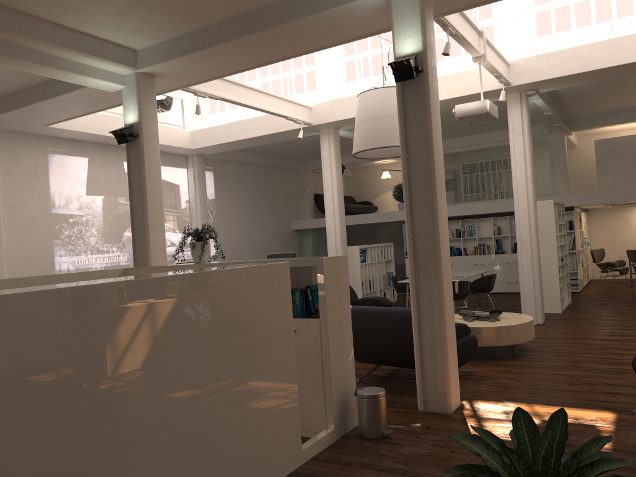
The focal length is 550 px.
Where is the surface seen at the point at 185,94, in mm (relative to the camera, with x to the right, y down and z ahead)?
(-4087, -4432, 16977)

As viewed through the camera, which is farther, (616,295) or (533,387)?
(616,295)

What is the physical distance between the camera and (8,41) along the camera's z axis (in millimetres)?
7277

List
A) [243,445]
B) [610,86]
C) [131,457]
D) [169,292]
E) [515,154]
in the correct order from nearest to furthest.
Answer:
[131,457], [169,292], [243,445], [515,154], [610,86]

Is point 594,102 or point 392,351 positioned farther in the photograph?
point 594,102

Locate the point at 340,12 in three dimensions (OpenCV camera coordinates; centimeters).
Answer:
(29, -290, 708)

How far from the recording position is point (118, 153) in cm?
1468

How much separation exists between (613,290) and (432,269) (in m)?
13.0

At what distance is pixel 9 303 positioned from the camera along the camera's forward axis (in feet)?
9.58

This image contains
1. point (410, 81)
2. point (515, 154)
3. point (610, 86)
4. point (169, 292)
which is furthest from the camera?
point (610, 86)

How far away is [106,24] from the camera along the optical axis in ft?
25.4

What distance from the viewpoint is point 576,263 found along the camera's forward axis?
16.8 m

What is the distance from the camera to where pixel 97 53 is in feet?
26.8

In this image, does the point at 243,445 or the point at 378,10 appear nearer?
the point at 243,445

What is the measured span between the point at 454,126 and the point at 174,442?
1482cm

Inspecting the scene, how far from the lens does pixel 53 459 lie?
307 centimetres

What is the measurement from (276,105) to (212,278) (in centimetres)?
882

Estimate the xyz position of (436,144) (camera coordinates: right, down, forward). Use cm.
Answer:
(138, -110, 645)

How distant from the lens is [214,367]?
424 centimetres

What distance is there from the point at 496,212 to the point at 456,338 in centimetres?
1080

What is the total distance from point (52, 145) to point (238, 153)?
257 inches

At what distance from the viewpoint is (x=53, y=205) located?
13.0 metres

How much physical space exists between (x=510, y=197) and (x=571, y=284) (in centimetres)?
337
